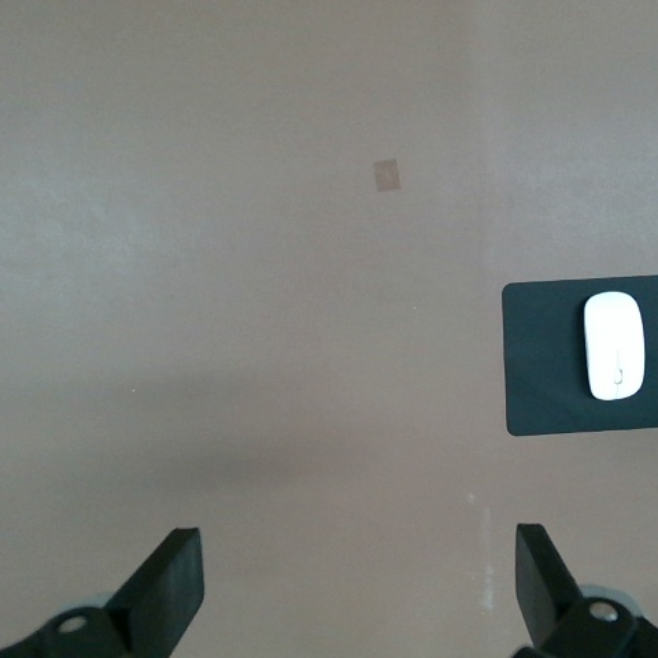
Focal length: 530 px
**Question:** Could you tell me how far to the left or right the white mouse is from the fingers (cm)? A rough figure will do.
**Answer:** 23 right

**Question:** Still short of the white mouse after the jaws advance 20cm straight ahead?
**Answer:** Yes.

